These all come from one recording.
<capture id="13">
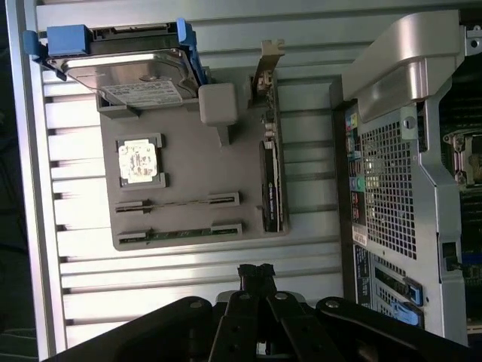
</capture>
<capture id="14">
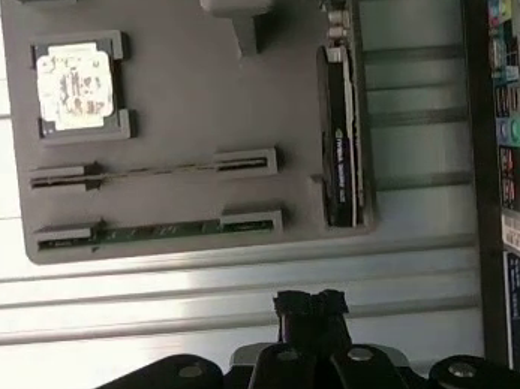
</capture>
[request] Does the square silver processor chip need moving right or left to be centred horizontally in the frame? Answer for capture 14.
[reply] right
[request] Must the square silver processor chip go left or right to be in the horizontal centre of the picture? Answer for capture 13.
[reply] right
